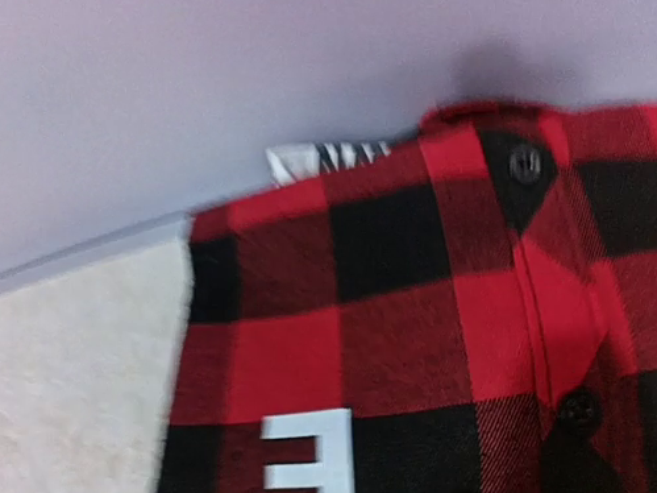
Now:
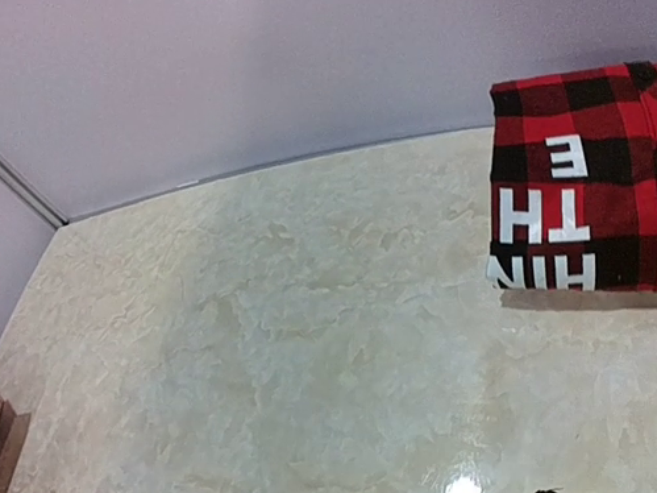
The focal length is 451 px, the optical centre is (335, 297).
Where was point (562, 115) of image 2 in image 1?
[322, 316]
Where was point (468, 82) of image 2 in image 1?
[177, 157]
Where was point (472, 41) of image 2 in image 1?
[155, 97]
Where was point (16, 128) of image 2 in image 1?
out of view
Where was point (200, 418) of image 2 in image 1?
out of view
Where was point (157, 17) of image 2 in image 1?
out of view
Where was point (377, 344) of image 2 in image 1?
out of view
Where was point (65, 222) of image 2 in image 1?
out of view
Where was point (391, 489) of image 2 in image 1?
out of view
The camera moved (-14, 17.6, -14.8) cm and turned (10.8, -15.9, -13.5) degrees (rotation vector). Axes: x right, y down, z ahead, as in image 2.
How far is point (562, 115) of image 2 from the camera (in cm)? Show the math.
Match in image 1: (322, 316)
Lens distortion: too large to triangulate
Estimated depth ≈ 29.2 cm
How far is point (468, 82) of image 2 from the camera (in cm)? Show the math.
Match in image 1: (177, 157)
Lens distortion: too large to triangulate
Estimated depth ≈ 40.8 cm
